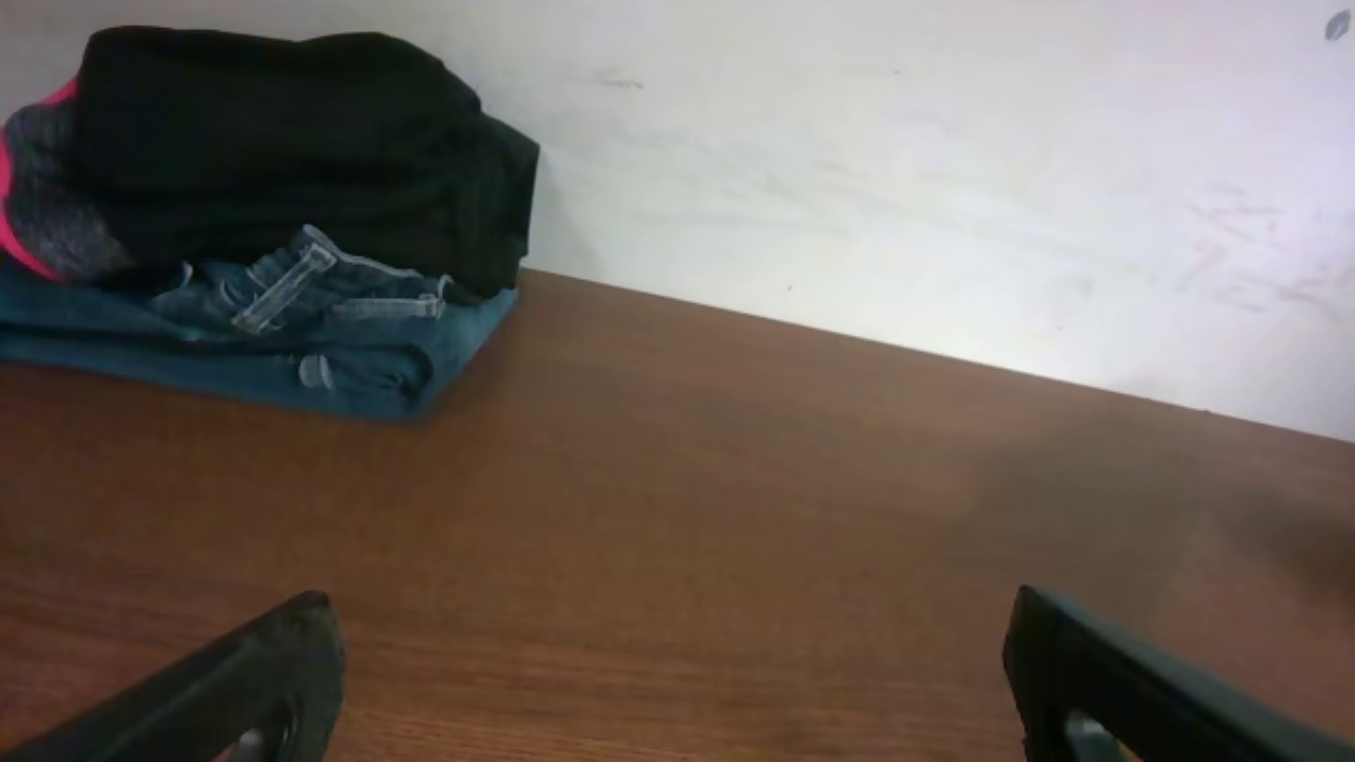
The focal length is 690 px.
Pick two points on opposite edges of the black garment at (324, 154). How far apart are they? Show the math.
Real span ≈ 28.4 cm
Opposite edges: (77, 131), (535, 174)
Span in the image = √((535 - 77)² + (174 - 131)²) = 460 px
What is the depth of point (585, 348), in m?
0.517
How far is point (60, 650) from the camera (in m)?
0.242
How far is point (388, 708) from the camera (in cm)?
25.1
